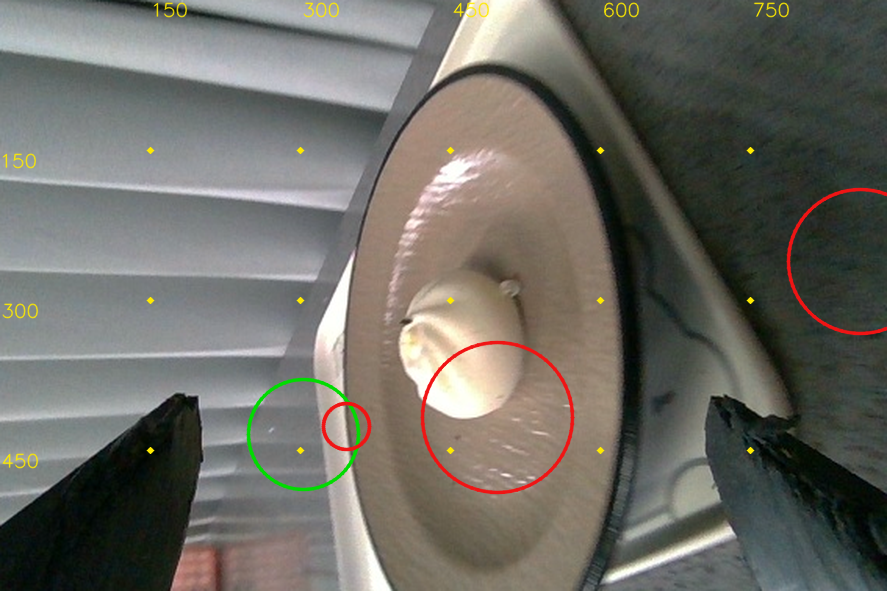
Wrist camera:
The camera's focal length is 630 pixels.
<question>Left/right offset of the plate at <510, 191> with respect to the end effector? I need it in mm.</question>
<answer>For the plate at <510, 191>: 38 mm right.</answer>
